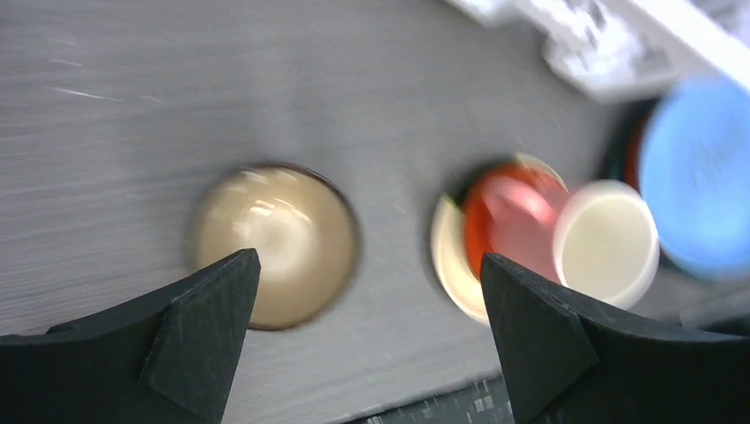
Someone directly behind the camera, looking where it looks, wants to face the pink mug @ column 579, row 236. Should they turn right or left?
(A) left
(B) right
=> (B) right
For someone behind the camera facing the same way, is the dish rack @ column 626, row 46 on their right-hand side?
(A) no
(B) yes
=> (B) yes
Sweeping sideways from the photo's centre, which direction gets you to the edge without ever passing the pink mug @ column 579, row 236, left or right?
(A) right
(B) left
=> (B) left
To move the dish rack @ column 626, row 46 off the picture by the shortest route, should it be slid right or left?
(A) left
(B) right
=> (B) right
